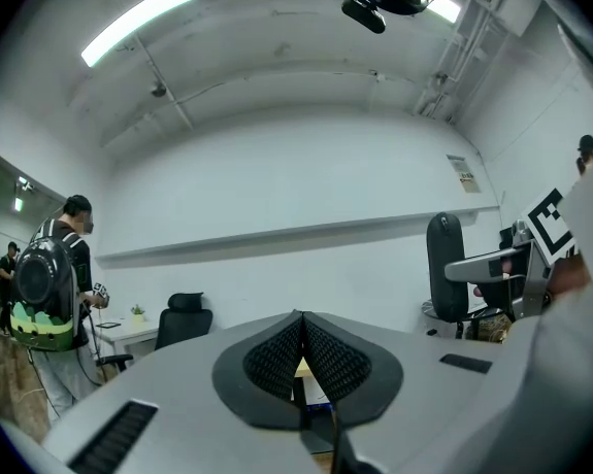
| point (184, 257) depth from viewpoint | 1.32 meters |
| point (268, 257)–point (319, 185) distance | 0.75 meters |
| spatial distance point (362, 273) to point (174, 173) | 2.20 meters |
